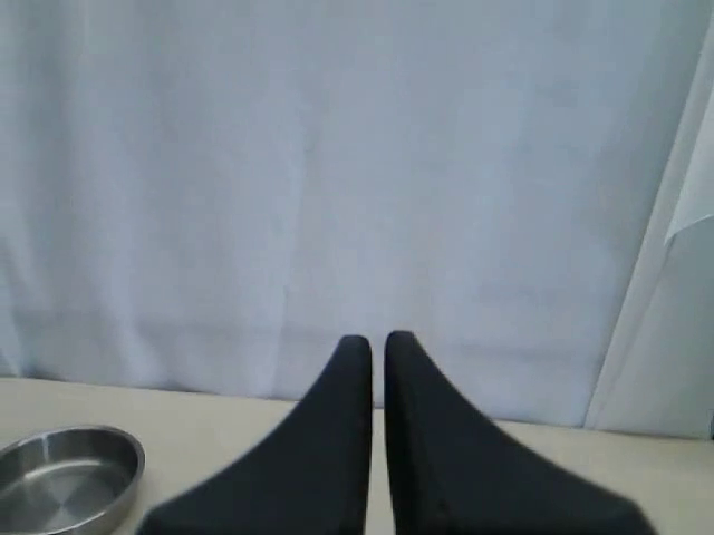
[request] Need depth of point (399, 431) from the camera.
[reply] 91 millimeters
[request] Need depth of point (468, 155) from the camera.
[reply] 719 millimeters
[request] Need depth of point (642, 503) from the camera.
[reply] 698 millimeters
[request] Need depth of point (598, 162) from the camera.
[reply] 713 millimeters
